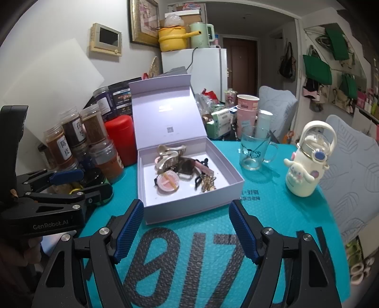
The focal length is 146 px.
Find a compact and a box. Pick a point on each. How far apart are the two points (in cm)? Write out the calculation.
Compact: at (168, 181), depth ≈ 35.2 cm
Box: at (190, 208), depth ≈ 28.4 cm
Offset in the image plane ≈ 6.9 cm
Depth offset = 35.2 - 28.4 = 6.8 cm
Total distance = sqrt(offset in the image plane^2 + depth offset^2) = sqrt(6.9^2 + 6.8^2) = 9.7 cm
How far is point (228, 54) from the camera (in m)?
2.925
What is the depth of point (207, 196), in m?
0.279
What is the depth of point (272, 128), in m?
0.653
